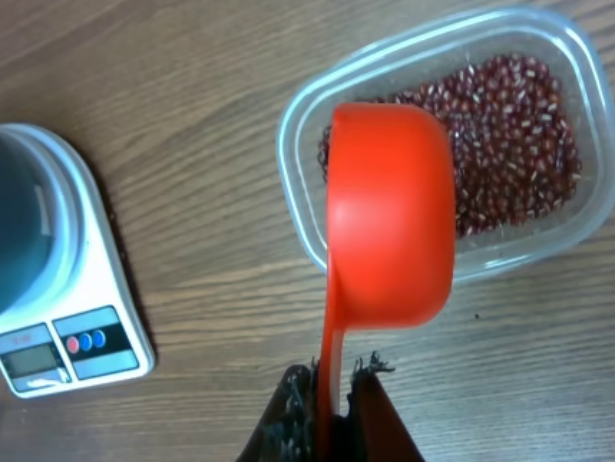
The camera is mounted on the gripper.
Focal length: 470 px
From the look of it, point 73,197 is 361 millimetres from the camera.
From the look of it, point 80,345 is 389 millimetres from the camera.
From the camera's viewpoint, the closer of point 161,401 and point 607,65 is point 607,65.
The scene depth at point 211,137 is 341 millimetres.
Point 185,435 sits 388 millimetres from the camera.
